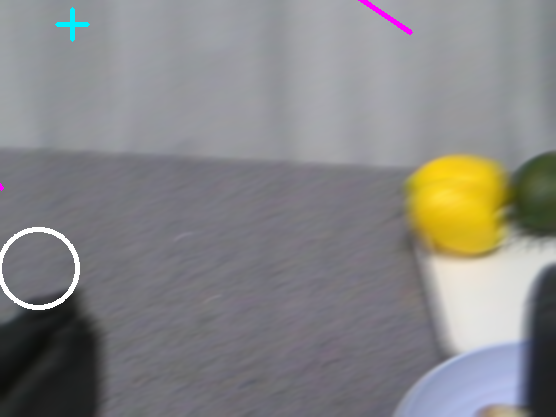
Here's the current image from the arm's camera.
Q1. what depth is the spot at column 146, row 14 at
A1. 0.706 meters

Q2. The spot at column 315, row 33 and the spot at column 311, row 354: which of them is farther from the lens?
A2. The spot at column 315, row 33

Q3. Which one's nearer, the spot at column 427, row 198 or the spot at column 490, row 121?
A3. The spot at column 427, row 198

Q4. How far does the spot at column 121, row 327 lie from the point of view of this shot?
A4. 0.491 meters

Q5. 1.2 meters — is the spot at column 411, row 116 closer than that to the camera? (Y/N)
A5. Y

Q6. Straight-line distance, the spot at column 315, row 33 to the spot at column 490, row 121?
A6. 0.212 meters

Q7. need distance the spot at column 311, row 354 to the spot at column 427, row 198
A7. 0.177 meters

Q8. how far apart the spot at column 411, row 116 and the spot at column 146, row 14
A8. 0.294 meters

